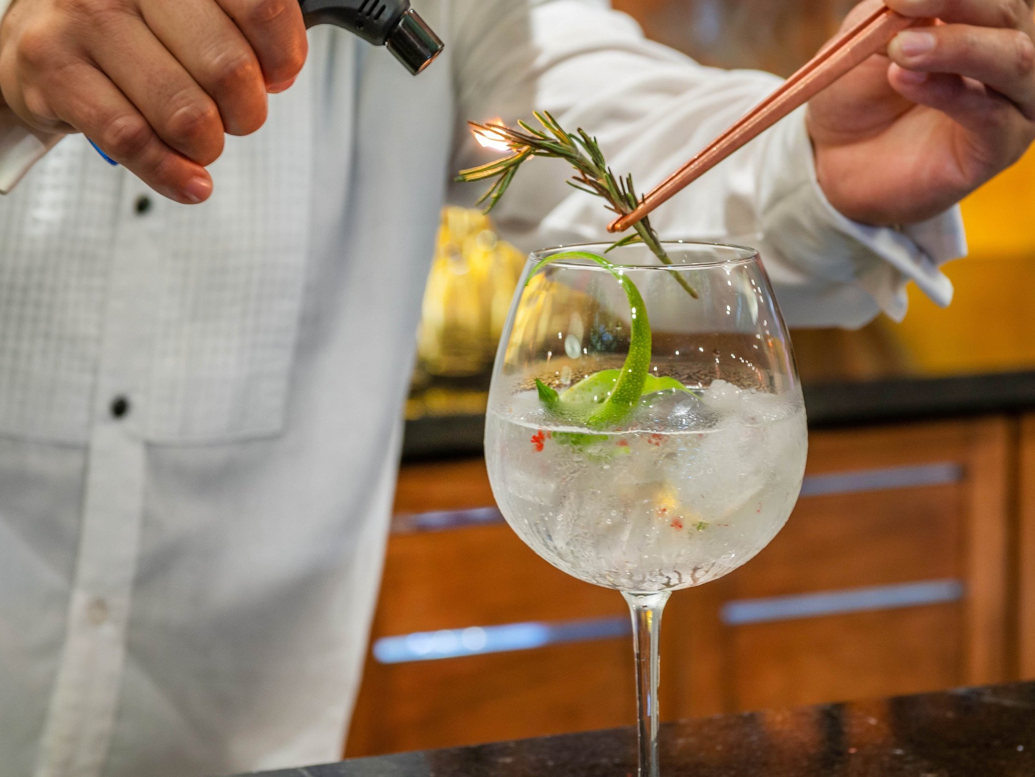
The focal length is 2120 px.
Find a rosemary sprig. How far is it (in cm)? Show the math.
Location: (578, 160)
Opposite edges: (471, 123), (697, 295)
Apparent span = √((697 - 471)² + (295 - 123)²) = 284 px
Real span ≈ 9.7 cm
Distance from the camera = focal length × real span / apparent span = 2120 × 9.7 / 284 = 72.4 cm
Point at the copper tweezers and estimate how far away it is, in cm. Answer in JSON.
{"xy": [842, 54], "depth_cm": 74.3}
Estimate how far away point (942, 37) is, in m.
0.762
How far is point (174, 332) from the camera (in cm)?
102.5
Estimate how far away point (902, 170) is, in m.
0.855
